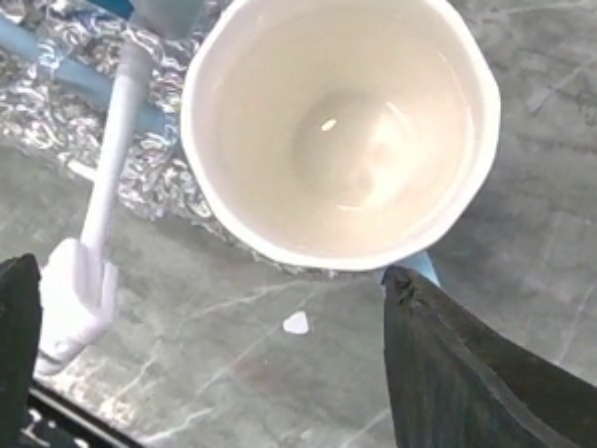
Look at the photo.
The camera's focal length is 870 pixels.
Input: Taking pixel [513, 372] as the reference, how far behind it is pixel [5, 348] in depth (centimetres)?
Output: 2.8
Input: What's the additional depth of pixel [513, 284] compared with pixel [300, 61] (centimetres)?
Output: 8.1
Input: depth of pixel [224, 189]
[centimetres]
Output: 23.4
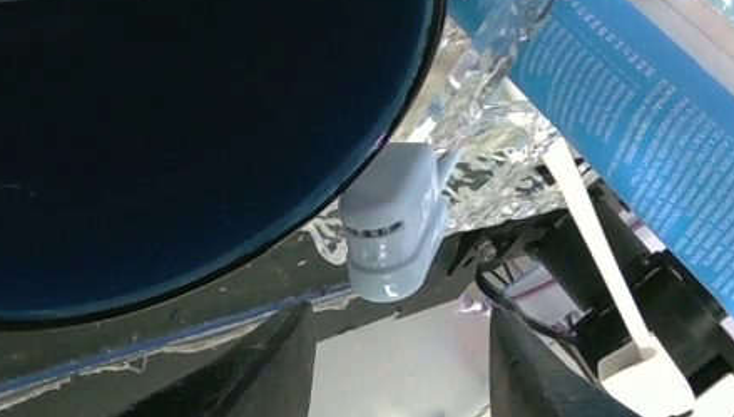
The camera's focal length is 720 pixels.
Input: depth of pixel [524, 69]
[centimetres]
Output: 15.0
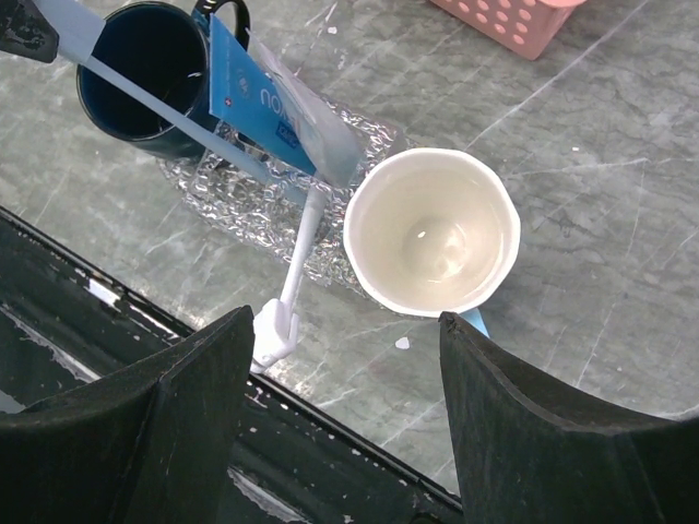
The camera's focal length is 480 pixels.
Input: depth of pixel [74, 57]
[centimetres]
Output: 19.9
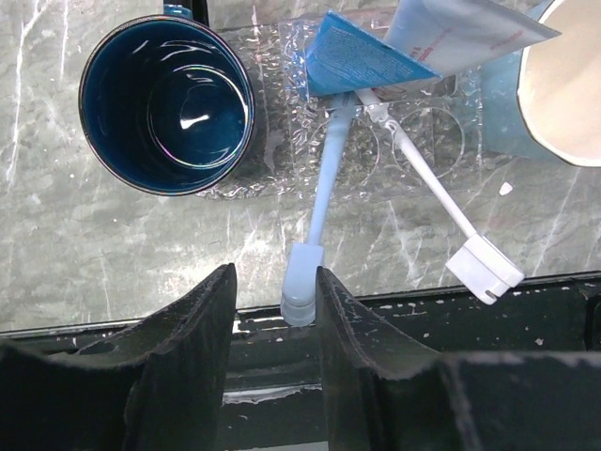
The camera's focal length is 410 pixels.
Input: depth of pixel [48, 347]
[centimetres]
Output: 32.4
